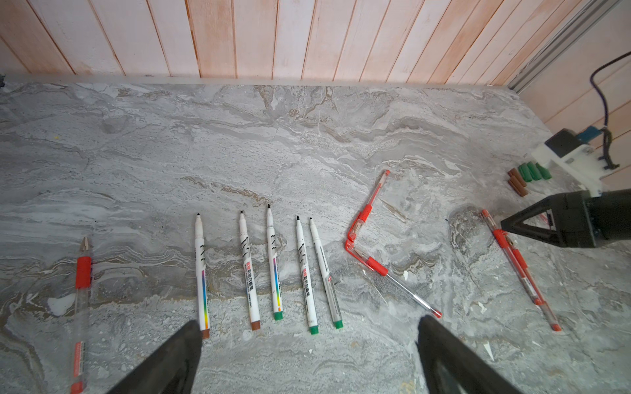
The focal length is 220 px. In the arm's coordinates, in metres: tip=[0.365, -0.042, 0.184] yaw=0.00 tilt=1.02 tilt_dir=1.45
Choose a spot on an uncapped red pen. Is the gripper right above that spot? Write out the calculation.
Uncapped red pen: pixel (84, 270)
Where the gripper would land: (275, 340)
Offset right in the image ~ -0.198 m
Offset up in the image ~ 0.059 m
Image right, in the arm's axes = (cos(yaw), sin(yaw)) = (cos(0.00), sin(0.00)) = (1.000, 0.000)
Image up, in the arm's axes = (-sin(yaw), cos(yaw)) = (0.000, 1.000)
Move = offset right * image right + offset up * image up = -0.198 * (1.000, 0.000) + 0.059 * (0.000, 1.000) = (-0.198, 0.059) m
Goal = tip + move = (0.365, -0.042) + (-0.198, 0.059) = (0.167, 0.017) m
Length of the move = sqrt((-0.198)**2 + 0.059**2) = 0.207 m
Lined up (within 0.02 m)? 0.207 >= 0.02, so no
